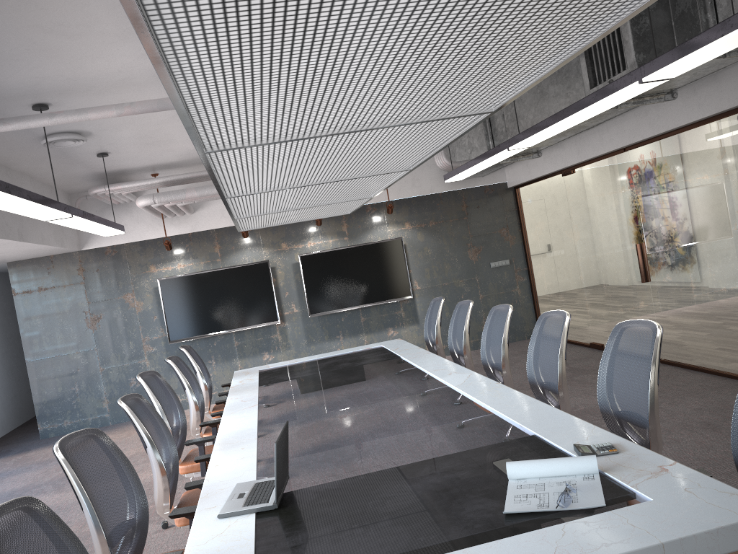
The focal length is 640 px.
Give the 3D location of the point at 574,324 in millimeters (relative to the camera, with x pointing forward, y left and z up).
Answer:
(9076, -2912, -670)

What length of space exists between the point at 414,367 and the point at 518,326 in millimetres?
5210

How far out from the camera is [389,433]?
3.55m

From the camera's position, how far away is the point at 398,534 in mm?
2268

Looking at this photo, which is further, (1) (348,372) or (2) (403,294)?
(2) (403,294)

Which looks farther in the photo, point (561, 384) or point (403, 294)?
point (403, 294)

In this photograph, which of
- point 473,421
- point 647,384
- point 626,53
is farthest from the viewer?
point 626,53

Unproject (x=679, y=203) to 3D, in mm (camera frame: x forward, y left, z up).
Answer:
(6390, -3109, 739)

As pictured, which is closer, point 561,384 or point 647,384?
point 647,384

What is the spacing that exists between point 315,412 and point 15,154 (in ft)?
14.0

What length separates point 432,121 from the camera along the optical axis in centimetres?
304

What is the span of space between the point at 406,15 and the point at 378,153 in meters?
2.08

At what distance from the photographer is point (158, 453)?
3.62 metres

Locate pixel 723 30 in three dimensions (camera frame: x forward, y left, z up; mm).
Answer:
(3022, -1675, 1164)

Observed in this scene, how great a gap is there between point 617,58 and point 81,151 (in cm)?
525

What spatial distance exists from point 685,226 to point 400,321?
15.1ft

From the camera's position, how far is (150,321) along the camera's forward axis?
9.28m

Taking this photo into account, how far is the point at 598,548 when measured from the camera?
75.7 inches

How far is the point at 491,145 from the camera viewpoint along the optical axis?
805 centimetres

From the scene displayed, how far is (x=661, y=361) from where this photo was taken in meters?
7.11

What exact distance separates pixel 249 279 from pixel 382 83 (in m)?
7.44

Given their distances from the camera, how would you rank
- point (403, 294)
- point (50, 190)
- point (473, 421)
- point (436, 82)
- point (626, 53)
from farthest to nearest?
point (403, 294) > point (50, 190) > point (626, 53) > point (473, 421) > point (436, 82)

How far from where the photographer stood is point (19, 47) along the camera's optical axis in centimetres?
387
